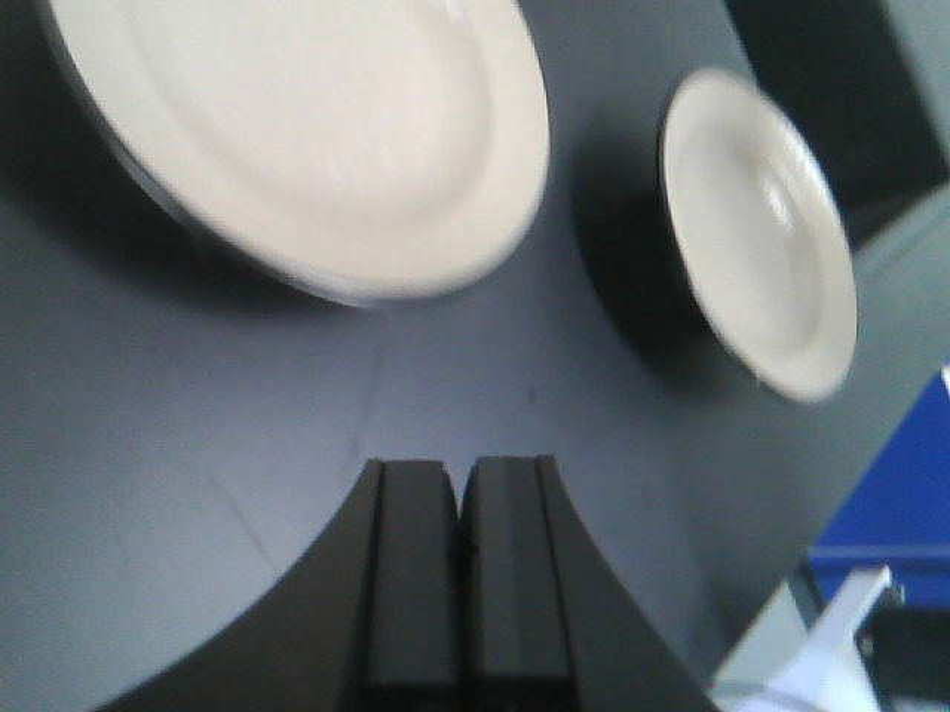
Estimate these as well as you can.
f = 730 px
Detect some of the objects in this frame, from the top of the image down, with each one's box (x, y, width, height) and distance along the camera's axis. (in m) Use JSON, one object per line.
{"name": "white plate", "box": [49, 0, 500, 303], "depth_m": 0.291}
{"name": "white plate", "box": [661, 70, 195, 332], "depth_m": 0.496}

